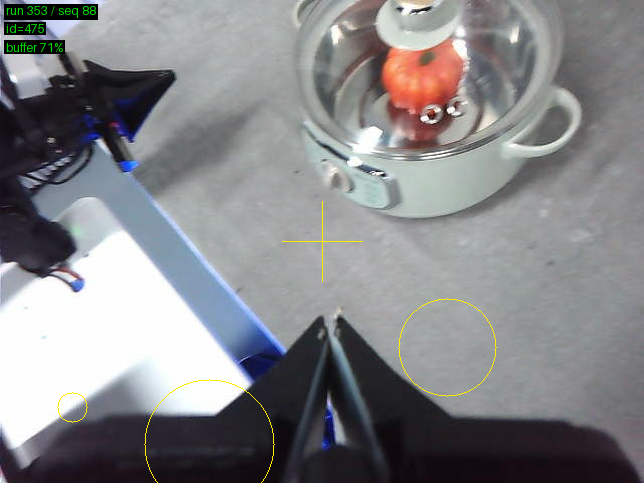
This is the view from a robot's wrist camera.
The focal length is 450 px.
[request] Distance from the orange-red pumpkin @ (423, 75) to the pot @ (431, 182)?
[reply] 12 centimeters.
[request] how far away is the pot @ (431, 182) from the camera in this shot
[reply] 41 centimeters.
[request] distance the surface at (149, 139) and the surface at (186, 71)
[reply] 12 centimeters.
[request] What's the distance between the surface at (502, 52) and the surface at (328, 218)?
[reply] 25 centimeters.
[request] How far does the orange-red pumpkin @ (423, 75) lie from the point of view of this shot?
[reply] 45 centimeters.
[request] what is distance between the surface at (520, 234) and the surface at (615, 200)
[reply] 10 centimeters.
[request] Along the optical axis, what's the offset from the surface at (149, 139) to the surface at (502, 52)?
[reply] -15 centimeters.
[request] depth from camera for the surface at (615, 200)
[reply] 47 centimeters.
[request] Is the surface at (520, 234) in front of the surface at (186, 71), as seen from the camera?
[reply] Yes.
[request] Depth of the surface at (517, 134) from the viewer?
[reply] 38 centimeters.
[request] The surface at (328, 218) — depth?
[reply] 53 centimeters.
